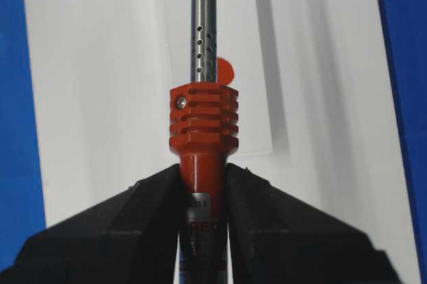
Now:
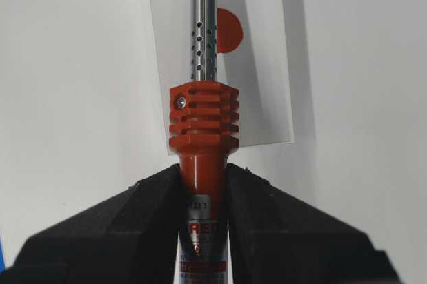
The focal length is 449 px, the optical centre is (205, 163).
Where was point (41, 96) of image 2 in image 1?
[84, 119]
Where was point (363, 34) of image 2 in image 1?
[323, 78]
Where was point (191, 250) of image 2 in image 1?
moved
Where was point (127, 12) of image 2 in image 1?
[150, 60]
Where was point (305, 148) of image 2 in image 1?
[282, 161]
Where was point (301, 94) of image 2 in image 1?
[278, 120]
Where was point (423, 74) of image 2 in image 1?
[369, 107]
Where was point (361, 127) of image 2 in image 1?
[324, 146]
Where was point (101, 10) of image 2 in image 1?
[131, 59]
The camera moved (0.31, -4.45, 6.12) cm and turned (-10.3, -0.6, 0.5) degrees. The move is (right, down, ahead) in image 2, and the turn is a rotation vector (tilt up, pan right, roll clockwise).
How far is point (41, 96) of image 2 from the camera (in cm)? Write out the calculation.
In image 1: (84, 119)
Lens distortion: small
Corrected for the turn = (84, 119) rotated by (10.3, 0.6, -0.5) degrees = (84, 36)
Shift in y = 36 - 96 = -60 px
Pixels from centre = 36 - 163 = -127 px
Depth = (focal length * move down - pixels from centre * move ahead) / shift = (449 * (-4.45) - (-127) * 6.12) / (-60) = (-1998.05 - (-777.24)) / (-60) = -1220.81 / (-60) = 20.3 cm
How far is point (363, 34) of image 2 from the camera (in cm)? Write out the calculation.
In image 1: (323, 78)
Lens distortion: small
Corrected for the turn = (323, 78) rotated by (10.3, 0.6, -0.5) degrees = (333, -11)
Shift in y = -11 - 34 = -45 px
Pixels from centre = -11 - 163 = -174 px
Depth = (focal length * move down - pixels from centre * move ahead) / shift = (449 * (-4.45) - (-174) * 6.12) / (-45) = (-1998.05 - (-1064.88)) / (-45) = -933.17 / (-45) = 20.7 cm
